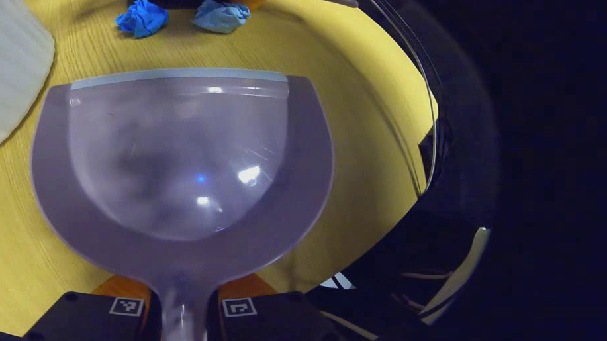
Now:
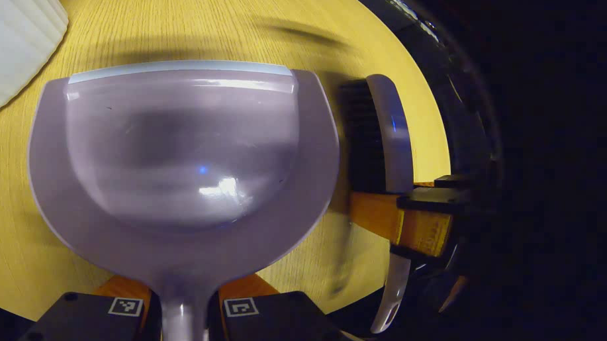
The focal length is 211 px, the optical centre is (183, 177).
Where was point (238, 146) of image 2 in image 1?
moved
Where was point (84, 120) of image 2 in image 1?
moved
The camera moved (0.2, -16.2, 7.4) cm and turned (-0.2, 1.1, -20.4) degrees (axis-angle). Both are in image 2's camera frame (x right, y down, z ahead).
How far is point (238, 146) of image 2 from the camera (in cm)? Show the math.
Match in image 1: it moved, so can't triangulate
Depth by eye ≈ 13.6 cm
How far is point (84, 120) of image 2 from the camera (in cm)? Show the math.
Match in image 1: it moved, so can't triangulate
Depth by eye ≈ 13.3 cm
